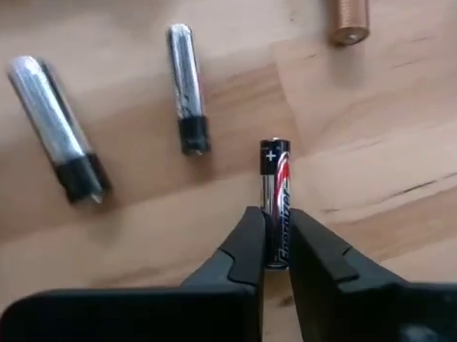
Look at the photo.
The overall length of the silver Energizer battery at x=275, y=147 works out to 4.0 centimeters.
